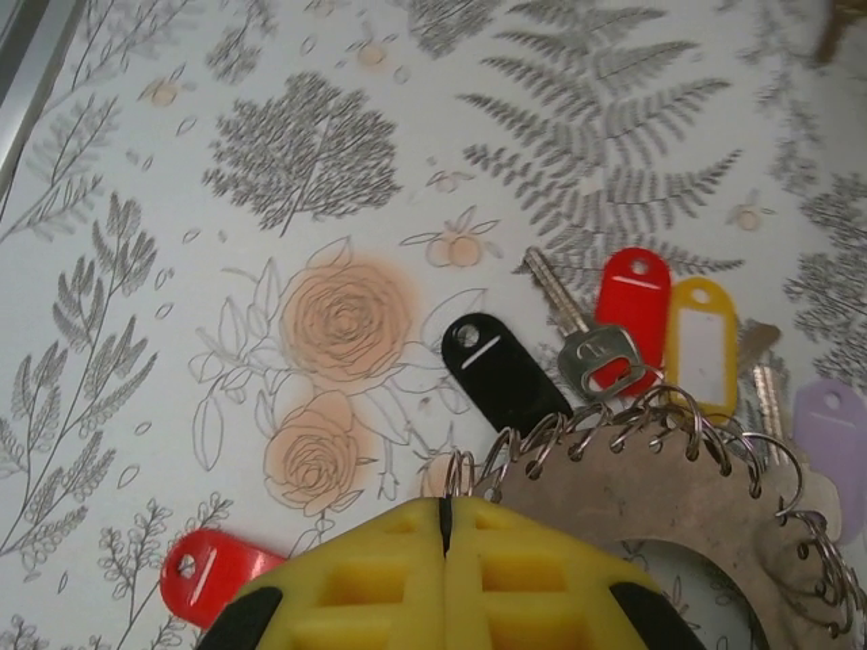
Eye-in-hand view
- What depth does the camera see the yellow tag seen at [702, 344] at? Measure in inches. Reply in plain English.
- Looking through the camera, the yellow tag seen at [702, 344] is about 6.6 inches away.
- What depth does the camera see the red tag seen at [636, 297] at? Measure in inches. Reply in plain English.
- Looking through the camera, the red tag seen at [636, 297] is about 6.6 inches away.
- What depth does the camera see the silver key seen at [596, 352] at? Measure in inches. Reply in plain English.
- Looking through the camera, the silver key seen at [596, 352] is about 6.3 inches away.
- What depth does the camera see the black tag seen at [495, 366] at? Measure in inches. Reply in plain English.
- Looking through the camera, the black tag seen at [495, 366] is about 6.1 inches away.
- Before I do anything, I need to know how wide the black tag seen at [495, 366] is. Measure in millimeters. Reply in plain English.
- The real width of the black tag seen at [495, 366] is roughly 22 millimeters.
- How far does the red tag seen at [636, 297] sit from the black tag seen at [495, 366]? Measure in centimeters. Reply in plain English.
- The direct distance between the black tag seen at [495, 366] and the red tag seen at [636, 297] works out to 5.2 centimeters.
